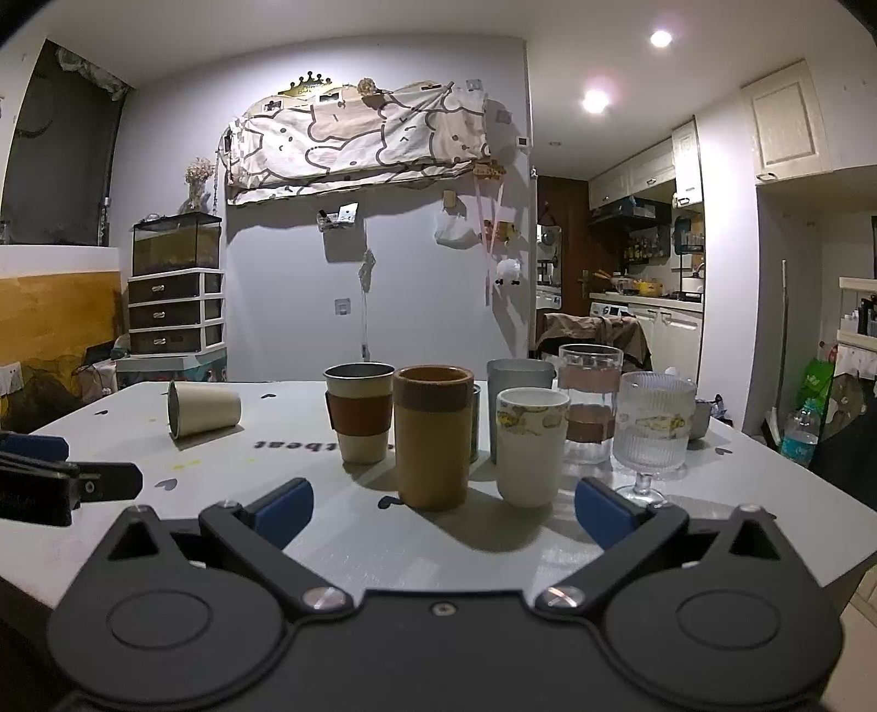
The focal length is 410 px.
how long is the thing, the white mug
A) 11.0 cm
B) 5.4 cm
A

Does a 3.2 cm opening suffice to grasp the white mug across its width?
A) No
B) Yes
A

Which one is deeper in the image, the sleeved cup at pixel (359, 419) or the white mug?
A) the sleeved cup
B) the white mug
A

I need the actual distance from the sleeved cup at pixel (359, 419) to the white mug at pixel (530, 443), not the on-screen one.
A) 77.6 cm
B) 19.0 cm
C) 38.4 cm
B

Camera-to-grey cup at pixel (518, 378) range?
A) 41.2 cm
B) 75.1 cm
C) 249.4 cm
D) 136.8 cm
A

